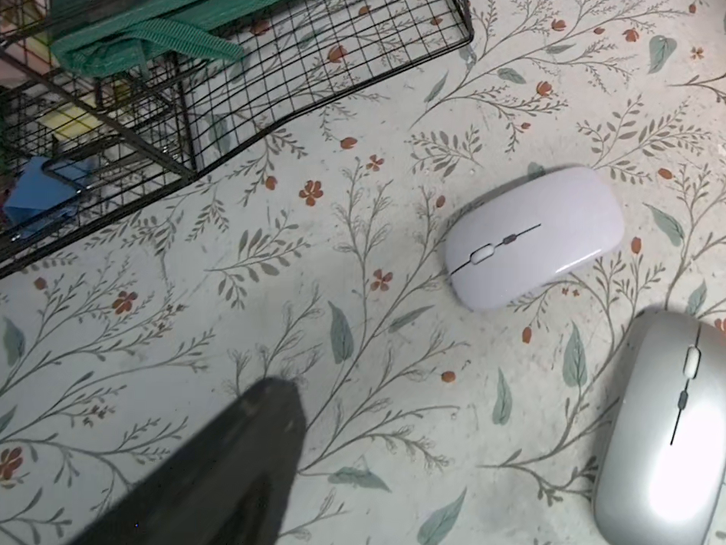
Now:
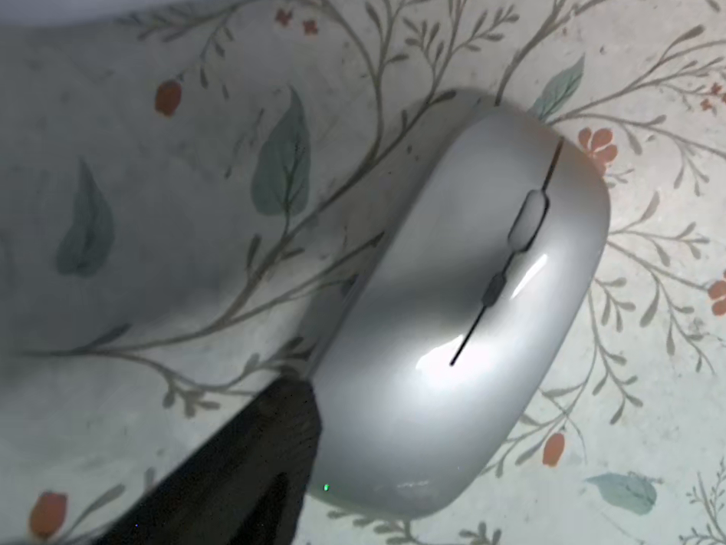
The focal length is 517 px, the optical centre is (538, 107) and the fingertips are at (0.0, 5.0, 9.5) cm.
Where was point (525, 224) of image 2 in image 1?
[690, 365]
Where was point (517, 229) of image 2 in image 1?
[686, 369]
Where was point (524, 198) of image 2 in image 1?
[687, 352]
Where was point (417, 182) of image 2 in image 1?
[634, 356]
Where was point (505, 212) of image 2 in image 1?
[678, 361]
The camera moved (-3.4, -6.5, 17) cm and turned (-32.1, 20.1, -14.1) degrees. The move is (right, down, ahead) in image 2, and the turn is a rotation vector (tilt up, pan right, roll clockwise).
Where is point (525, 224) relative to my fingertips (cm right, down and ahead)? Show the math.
In image 1: (690, 365)
Lens distortion: small, but non-square pixels can throw off triangulation
Depth by eye ≈ 13.5 cm
Right of the camera ≈ -0.3 cm
Down from the camera ≈ 2.9 cm
Offset = (right, down, depth) - fingertips = (-0.3, 2.9, 13.5) - (0.0, 5.0, 9.5) = (-0.3, -2.1, 4.0) cm
Is that point where the fingertips would close? no
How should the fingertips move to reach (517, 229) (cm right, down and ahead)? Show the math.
In image 1: (686, 369)
Lens distortion: small, but non-square pixels can throw off triangulation
Depth by eye ≈ 13.4 cm
Right of the camera ≈ -0.5 cm
Down from the camera ≈ 3.0 cm
Offset = (right, down, depth) - fingertips = (-0.5, 3.0, 13.4) - (0.0, 5.0, 9.5) = (-0.5, -2.0, 3.9) cm
Is that point where the fingertips would close? no
